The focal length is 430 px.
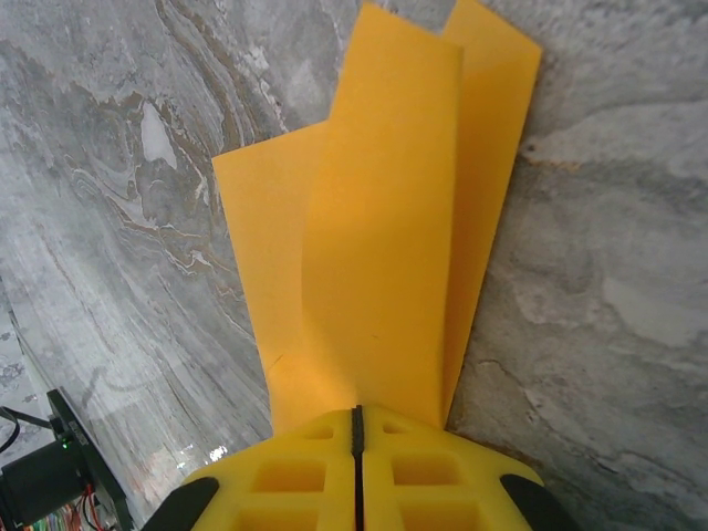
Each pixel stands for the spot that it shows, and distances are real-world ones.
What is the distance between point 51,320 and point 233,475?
0.386m

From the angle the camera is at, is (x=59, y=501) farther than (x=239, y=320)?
Yes

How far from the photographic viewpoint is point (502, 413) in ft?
0.227

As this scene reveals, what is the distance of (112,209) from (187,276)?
0.060 m

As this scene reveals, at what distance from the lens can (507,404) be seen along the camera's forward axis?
68 mm

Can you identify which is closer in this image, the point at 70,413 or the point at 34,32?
the point at 34,32

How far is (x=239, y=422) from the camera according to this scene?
0.145 m

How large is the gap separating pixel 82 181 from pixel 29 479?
0.363 m

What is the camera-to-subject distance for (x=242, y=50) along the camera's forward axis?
0.286 ft

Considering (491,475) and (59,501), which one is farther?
(59,501)

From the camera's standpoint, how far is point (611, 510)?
0.200ft

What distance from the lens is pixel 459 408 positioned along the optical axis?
0.247ft

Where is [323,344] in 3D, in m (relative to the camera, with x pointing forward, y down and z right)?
(0.089, 0.016, -0.007)

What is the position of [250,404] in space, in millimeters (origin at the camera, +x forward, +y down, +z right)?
(135, 43, -33)

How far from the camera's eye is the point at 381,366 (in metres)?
0.082

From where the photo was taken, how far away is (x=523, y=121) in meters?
0.054

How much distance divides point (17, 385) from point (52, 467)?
0.341 m

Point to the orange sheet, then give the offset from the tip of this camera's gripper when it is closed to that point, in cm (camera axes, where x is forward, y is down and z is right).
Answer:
[382,243], offset (-2.2, -3.9, 0.3)
